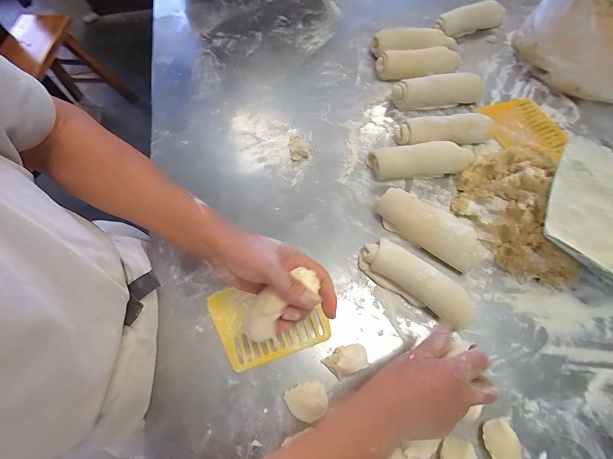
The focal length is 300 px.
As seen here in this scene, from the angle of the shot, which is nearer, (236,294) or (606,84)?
(236,294)

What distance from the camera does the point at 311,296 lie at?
0.33 meters

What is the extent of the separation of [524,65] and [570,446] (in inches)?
27.01

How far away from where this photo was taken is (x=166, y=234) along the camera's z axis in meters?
0.36

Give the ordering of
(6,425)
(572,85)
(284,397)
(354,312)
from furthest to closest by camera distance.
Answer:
(572,85) → (354,312) → (284,397) → (6,425)

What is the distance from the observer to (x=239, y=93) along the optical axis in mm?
635

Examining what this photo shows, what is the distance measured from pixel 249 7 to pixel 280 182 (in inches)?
20.34

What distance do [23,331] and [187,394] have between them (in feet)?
0.96

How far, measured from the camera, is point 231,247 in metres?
0.33

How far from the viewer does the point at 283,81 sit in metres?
0.66

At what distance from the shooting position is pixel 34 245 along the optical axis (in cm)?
21.2

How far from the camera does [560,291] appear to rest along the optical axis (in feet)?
1.47

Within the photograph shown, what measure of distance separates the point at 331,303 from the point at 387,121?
408 mm

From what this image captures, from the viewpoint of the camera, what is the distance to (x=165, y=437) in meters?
0.40

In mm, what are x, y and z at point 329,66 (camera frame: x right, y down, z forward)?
(51, -355, 661)

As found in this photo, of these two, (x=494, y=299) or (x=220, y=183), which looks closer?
(x=494, y=299)

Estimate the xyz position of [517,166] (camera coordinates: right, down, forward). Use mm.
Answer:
(321, -96, 464)

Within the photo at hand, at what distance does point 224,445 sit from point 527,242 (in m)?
0.50

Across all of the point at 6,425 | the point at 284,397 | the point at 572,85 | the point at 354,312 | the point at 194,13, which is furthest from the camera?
the point at 194,13

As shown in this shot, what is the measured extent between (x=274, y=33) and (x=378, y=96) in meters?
0.29

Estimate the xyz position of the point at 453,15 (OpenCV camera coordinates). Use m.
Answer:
(0.312, -0.454, 0.646)

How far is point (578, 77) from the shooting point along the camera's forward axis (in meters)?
0.59

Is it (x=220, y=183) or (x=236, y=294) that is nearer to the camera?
(x=236, y=294)
